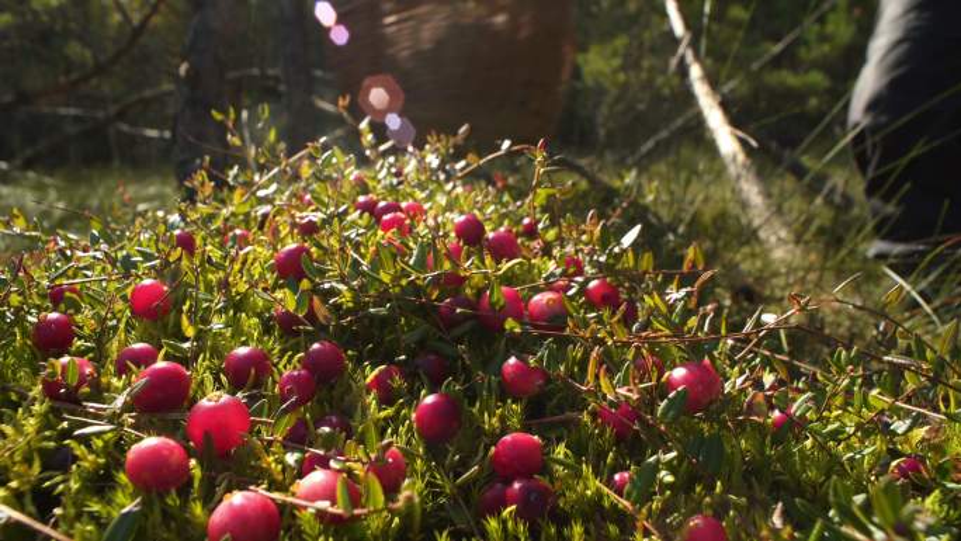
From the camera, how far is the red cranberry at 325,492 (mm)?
Depth: 208 mm.
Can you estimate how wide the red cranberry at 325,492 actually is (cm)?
Best guess: 1.2 cm.
